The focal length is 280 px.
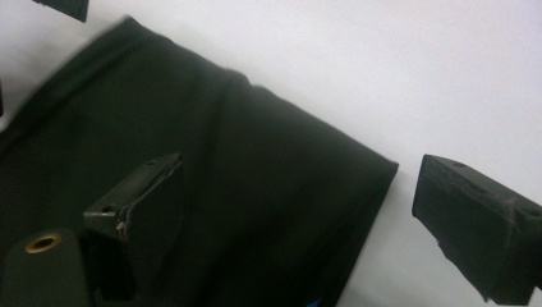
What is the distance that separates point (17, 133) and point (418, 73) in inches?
10.04

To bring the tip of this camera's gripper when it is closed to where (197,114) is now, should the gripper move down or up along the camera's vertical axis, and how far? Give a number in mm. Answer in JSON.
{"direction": "up", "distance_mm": 30}

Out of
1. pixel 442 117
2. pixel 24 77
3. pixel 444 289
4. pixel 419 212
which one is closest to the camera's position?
pixel 419 212

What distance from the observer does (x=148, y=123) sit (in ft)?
0.553

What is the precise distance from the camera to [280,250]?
0.130 meters

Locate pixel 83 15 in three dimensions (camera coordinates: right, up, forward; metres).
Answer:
(-0.121, 0.089, 0.179)

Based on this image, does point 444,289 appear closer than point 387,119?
Yes

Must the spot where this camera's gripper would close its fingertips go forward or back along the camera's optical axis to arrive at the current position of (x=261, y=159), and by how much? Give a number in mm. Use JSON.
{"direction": "forward", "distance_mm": 40}

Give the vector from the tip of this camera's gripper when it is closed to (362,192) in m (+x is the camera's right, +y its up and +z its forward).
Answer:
(0.036, -0.013, 0.025)

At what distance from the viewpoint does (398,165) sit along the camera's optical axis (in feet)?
0.471

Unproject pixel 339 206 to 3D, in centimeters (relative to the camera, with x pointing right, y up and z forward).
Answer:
(3.3, -2.6, 13.5)

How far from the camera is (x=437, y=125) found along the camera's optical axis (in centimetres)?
15.4

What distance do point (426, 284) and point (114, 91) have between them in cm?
20.4

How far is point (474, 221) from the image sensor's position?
0.229ft

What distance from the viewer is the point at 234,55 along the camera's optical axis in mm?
197

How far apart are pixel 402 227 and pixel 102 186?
156 mm

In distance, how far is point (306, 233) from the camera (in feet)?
0.431

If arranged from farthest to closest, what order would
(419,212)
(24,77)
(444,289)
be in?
(24,77)
(444,289)
(419,212)

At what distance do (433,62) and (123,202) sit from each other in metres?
0.190

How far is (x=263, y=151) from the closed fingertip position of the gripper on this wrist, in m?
0.044

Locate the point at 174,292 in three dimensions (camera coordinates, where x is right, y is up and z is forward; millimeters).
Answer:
(-44, -64, 126)

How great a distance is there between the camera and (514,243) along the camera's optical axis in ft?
0.197

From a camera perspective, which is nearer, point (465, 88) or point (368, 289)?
point (368, 289)

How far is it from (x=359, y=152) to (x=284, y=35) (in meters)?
0.108

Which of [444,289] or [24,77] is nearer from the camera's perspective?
[444,289]

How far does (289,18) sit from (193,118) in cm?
11.1

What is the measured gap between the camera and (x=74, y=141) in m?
0.170
